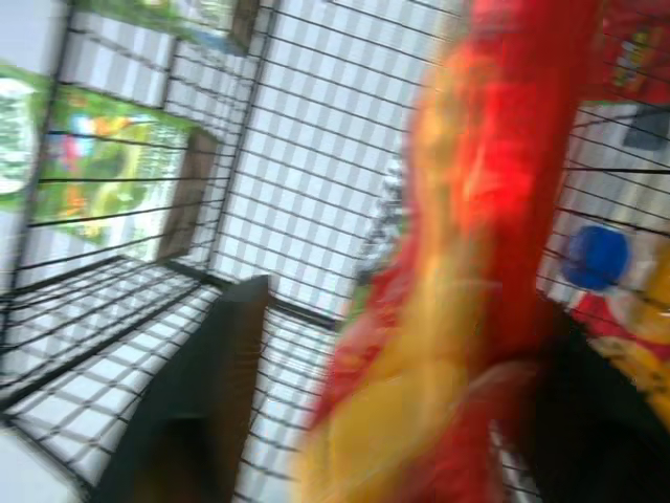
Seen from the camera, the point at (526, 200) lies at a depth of 0.06 metres.
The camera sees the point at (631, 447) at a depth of 0.06 metres.
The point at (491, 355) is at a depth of 0.07 metres.
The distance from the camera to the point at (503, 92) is 0.07 metres.
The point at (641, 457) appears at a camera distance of 0.06 metres.
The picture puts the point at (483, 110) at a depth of 0.07 metres.
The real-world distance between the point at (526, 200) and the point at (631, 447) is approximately 0.04 metres.
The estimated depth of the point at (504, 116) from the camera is 0.07 metres.
